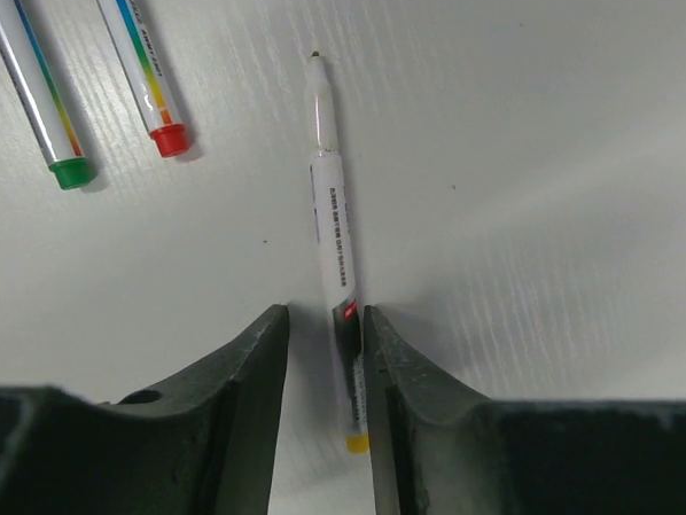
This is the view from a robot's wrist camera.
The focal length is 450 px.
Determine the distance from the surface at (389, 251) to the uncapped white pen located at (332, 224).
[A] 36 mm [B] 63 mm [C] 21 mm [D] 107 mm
[C]
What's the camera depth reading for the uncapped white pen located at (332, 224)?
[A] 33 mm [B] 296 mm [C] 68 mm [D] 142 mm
[D]
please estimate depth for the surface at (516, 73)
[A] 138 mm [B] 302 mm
[A]
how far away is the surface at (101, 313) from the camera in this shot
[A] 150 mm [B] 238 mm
[A]
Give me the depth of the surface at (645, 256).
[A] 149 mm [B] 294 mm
[A]
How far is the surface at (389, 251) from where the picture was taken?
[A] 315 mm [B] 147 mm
[B]
